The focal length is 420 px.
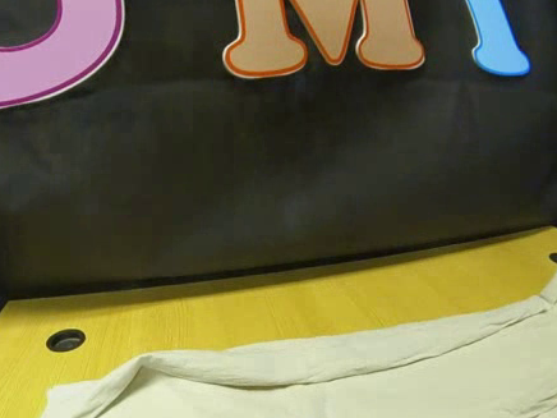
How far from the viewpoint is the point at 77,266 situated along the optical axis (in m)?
0.49

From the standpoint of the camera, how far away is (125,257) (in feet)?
1.67

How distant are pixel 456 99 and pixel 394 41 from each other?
14.4 cm

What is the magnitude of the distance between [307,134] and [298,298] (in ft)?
0.81

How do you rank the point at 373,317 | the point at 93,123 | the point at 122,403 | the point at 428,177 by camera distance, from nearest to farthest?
the point at 122,403
the point at 93,123
the point at 373,317
the point at 428,177

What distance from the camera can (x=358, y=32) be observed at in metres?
0.50

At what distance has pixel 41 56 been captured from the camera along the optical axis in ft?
1.16

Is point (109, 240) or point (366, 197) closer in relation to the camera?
point (109, 240)

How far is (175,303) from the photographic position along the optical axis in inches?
21.18

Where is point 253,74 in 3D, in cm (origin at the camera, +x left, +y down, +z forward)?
(1.9, -17.9, 46.3)

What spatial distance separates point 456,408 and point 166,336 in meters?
0.35

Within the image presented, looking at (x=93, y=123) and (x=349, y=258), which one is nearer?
(x=93, y=123)

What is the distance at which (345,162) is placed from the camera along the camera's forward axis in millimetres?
561

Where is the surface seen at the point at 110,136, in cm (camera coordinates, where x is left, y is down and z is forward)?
(18.4, -9.8, 42.7)

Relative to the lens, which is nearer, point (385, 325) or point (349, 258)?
point (385, 325)

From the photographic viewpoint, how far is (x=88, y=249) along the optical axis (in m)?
0.49

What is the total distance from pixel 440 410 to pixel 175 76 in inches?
18.60

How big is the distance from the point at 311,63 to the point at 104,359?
1.574 ft

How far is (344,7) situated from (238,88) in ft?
0.66

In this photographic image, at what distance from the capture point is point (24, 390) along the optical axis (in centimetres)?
33.8

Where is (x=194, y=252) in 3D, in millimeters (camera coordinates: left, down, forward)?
(112, 67, 540)

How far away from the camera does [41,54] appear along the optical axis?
35.4 cm

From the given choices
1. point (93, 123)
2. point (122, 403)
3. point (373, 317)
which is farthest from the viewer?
point (373, 317)
